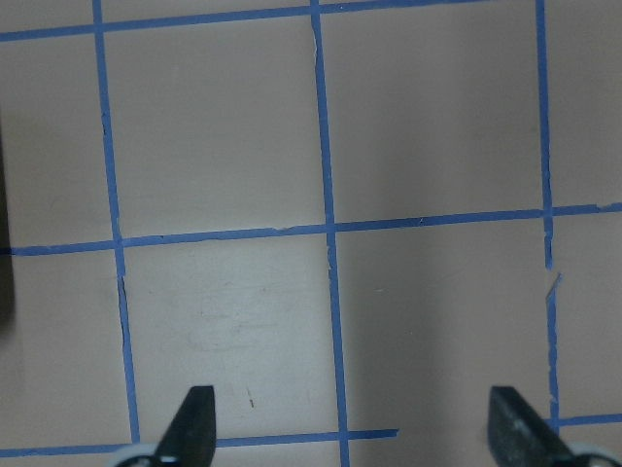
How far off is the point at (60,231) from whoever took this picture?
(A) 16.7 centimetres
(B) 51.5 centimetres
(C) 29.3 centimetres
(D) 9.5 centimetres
B

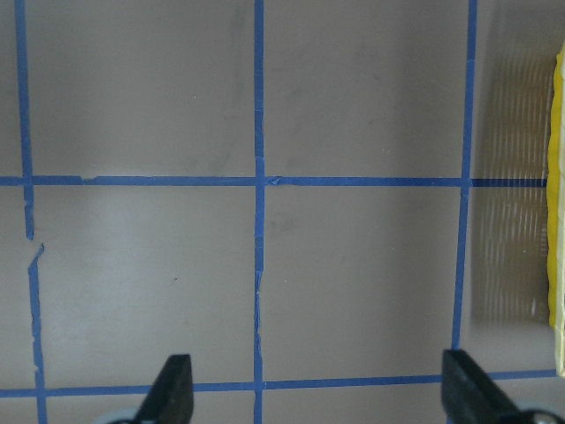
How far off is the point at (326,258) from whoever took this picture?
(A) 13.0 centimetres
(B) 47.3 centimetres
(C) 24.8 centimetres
B

